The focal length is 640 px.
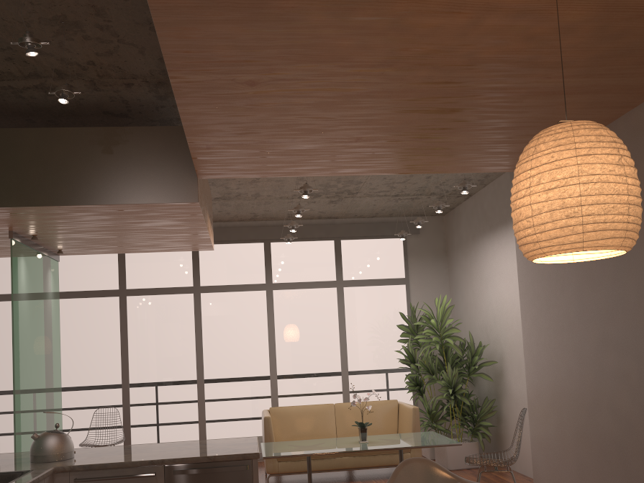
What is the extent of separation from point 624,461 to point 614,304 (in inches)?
38.1

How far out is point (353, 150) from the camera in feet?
14.0

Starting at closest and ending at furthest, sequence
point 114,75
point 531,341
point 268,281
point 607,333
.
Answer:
1. point 607,333
2. point 114,75
3. point 531,341
4. point 268,281

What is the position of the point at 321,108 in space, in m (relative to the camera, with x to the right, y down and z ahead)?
(0.00, -0.71, 3.51)

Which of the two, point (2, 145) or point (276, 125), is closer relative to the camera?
point (276, 125)

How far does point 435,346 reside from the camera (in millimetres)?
7374

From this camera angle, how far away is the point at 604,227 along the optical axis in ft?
6.53

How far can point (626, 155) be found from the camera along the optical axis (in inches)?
81.8

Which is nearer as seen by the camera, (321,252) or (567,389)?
(567,389)

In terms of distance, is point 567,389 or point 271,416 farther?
point 271,416

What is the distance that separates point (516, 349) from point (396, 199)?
2477 mm

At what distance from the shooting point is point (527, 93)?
3481 mm

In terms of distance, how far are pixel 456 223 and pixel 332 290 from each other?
1.99m

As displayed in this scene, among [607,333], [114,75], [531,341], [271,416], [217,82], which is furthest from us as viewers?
[271,416]

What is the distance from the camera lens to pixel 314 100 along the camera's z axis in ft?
11.2

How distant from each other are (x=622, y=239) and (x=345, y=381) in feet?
23.7

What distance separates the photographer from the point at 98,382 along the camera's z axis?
8.54 meters

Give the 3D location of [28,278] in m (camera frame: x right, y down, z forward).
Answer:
(-2.61, 0.33, 5.61)

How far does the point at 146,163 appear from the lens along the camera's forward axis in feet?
15.4

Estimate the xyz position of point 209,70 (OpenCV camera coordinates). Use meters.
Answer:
(-0.51, -0.77, 2.99)

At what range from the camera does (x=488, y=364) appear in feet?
24.4

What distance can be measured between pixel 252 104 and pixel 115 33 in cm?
107

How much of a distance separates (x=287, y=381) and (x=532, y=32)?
268 inches
